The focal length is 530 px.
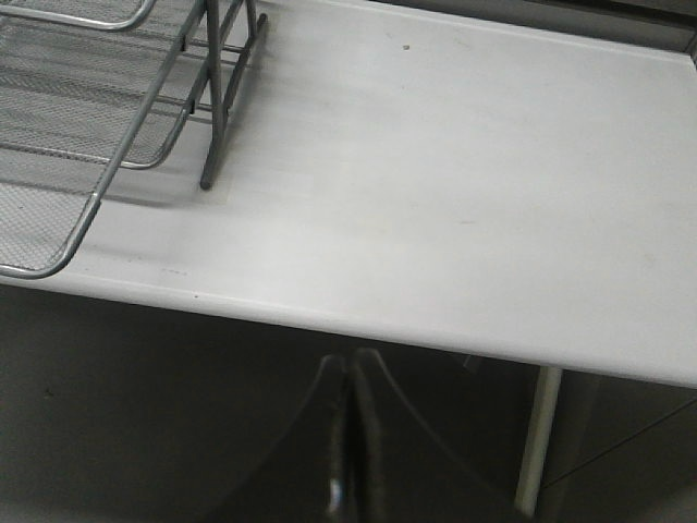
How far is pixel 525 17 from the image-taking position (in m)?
0.708

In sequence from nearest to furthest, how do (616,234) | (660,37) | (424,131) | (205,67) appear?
(205,67) < (616,234) < (424,131) < (660,37)

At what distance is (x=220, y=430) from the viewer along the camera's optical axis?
1090mm

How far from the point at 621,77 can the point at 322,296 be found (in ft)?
1.633

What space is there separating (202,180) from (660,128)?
0.518 metres

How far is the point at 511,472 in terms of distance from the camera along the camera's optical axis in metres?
1.031

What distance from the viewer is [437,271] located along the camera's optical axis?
467mm

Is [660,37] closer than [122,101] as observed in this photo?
No

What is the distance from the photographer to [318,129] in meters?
0.557

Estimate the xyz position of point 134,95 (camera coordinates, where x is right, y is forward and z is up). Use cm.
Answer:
(-20.9, 53.7, 15.3)

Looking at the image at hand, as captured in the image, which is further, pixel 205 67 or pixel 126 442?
pixel 126 442

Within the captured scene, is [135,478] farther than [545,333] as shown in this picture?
Yes

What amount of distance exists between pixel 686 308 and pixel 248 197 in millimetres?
402

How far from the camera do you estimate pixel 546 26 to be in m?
0.714

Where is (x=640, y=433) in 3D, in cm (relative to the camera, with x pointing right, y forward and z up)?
(38.5, 70.5, -24.0)

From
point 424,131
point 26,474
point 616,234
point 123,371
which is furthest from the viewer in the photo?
point 123,371

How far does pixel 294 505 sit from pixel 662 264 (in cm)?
53.4

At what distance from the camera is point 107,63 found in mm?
559

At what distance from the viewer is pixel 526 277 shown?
0.476 m

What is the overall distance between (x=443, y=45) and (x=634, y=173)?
0.270 metres

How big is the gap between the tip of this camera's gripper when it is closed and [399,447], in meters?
0.041

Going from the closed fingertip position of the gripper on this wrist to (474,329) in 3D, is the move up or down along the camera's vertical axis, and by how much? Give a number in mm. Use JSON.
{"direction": "down", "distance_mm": 34}

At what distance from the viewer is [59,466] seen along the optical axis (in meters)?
1.028

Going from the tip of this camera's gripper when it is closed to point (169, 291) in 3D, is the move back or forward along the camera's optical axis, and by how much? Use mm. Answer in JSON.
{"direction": "forward", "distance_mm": 310}

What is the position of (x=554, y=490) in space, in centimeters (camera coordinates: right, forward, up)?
(36.1, 93.3, -41.7)

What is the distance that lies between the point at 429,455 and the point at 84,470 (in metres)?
1.149

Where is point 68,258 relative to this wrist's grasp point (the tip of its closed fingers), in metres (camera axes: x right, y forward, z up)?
(-0.165, 0.200, 0.026)
